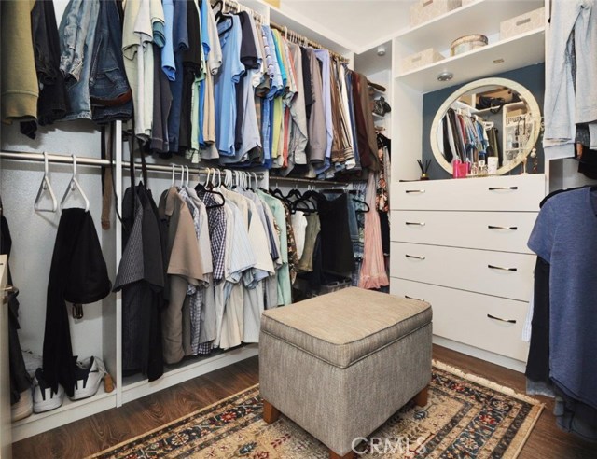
As seen in the photo, which lies farther from the camera: the small decorative object on shelf located at (467, 44) or the navy garment located at (73, 288)?
A) the navy garment B) the small decorative object on shelf
B) the small decorative object on shelf
What's the minimum gripper opening that fits around the navy garment located at (73, 288)?
A) 0.47 m B) 0.23 m
B) 0.23 m
Decide: the navy garment located at (73, 288) or the small decorative object on shelf located at (467, 44), larger in actual size.
A) the navy garment B) the small decorative object on shelf
A) the navy garment
I'd like to know which is nearer the camera: the sneaker on floor located at (46, 394) or the hanging clothes rod located at (312, 181).
A) the hanging clothes rod B) the sneaker on floor
B) the sneaker on floor
The sneaker on floor located at (46, 394) width?
A) 0.19 m B) 0.12 m C) 0.28 m D) 0.08 m
B) 0.12 m
In three-dimensional space, how far apart are the hanging clothes rod located at (312, 181) and the navy garment located at (73, 288)?
A) 0.77 m B) 1.60 m C) 1.11 m
B) 1.60 m
